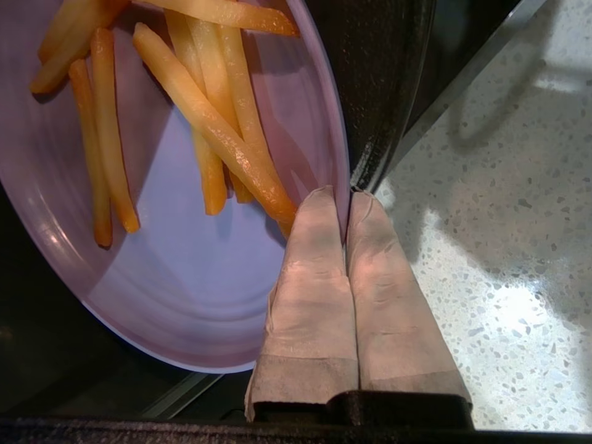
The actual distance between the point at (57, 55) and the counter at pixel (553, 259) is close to 0.245 m.
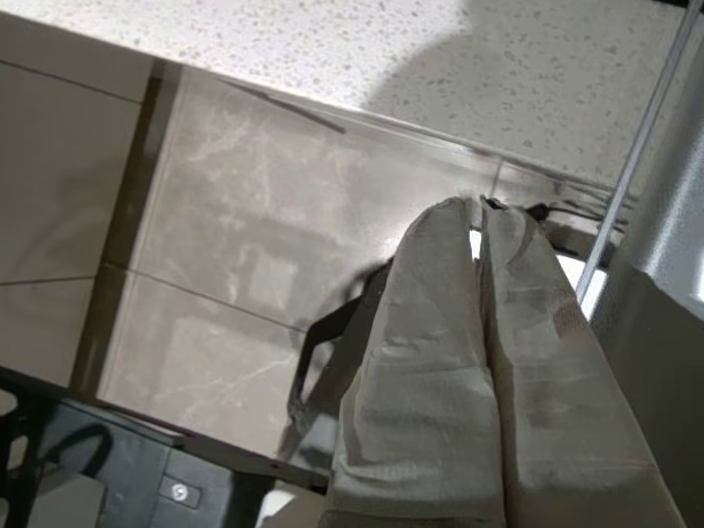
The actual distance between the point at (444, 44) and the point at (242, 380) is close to 1.046 m.
